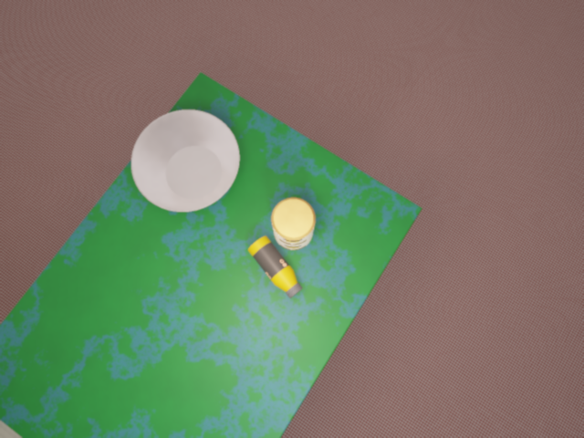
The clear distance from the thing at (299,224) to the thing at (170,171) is 9.4 cm.
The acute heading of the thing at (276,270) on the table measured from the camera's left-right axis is 52 deg.
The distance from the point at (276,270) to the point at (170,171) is 29.4 cm.
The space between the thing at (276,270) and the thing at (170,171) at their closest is 10.1 cm.
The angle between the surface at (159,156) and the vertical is 34 deg.
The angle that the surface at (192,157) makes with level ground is 0 deg.
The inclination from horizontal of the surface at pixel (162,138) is 59 deg.
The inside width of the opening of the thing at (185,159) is 19.2 cm.
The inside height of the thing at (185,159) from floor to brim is 7.0 cm.
